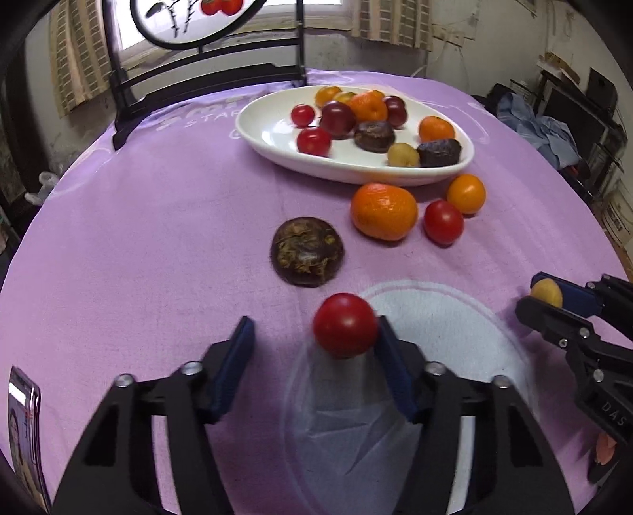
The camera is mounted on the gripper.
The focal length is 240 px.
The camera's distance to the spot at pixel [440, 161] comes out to 17.8 centimetres.
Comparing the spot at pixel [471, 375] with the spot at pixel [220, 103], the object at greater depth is the spot at pixel [220, 103].
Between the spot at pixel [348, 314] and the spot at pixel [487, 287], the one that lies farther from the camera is the spot at pixel [487, 287].
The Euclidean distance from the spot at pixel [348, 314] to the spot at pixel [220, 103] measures 40.1 centimetres.
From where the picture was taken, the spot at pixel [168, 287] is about 13.6 centimetres away.
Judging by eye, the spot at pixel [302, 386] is 10.7 centimetres from the camera.
